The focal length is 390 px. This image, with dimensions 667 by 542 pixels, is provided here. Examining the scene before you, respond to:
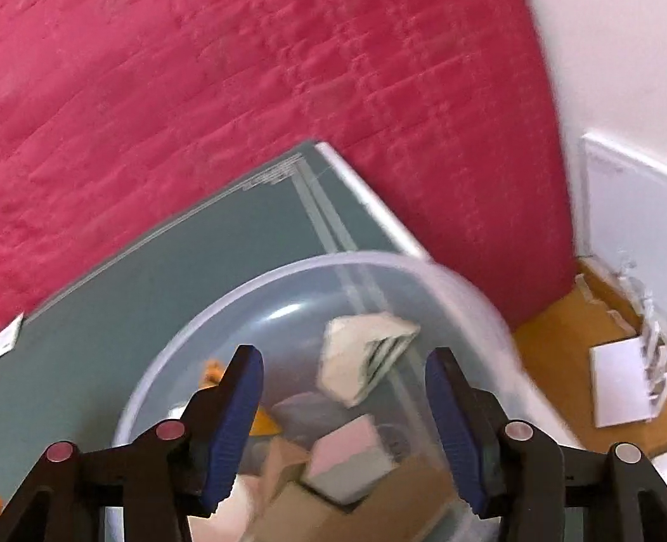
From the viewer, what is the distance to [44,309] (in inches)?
21.82

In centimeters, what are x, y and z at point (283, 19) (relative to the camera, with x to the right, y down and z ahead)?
(-7.8, -37.7, 50.0)

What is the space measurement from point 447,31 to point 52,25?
65.8 centimetres

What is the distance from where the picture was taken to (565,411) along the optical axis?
752mm

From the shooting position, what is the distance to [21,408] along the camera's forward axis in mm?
344

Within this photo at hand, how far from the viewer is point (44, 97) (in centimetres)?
45.5

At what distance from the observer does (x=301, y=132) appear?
0.59 m

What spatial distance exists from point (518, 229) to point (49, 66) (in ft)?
3.15

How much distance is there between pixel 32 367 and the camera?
0.41m

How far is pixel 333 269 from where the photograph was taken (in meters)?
0.25

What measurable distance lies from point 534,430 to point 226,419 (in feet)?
0.23

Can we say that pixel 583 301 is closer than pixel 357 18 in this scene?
No

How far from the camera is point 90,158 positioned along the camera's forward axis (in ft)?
1.74

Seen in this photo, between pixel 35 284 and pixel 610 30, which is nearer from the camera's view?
pixel 610 30

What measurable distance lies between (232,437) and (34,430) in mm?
387

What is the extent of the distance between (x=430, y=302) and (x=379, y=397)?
0.06 m

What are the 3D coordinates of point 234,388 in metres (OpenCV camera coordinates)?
(-0.025, 0.030, 0.096)

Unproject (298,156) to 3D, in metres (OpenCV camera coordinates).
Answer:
(-0.050, -0.159, 0.530)

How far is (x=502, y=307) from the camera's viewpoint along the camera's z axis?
89.6 centimetres

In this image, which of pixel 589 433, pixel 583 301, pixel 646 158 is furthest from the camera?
pixel 583 301

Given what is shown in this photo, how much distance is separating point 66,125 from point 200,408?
0.62 meters

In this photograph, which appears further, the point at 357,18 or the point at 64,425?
the point at 357,18

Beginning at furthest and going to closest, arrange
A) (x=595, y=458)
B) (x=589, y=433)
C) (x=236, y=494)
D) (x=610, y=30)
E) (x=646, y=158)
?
(x=589, y=433), (x=646, y=158), (x=610, y=30), (x=236, y=494), (x=595, y=458)
